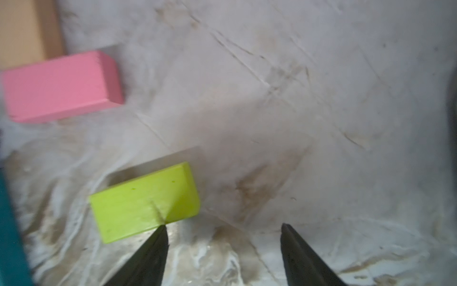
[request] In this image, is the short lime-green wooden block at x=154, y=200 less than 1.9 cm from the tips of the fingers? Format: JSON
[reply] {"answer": false}
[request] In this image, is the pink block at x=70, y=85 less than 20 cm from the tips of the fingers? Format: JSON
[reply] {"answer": true}
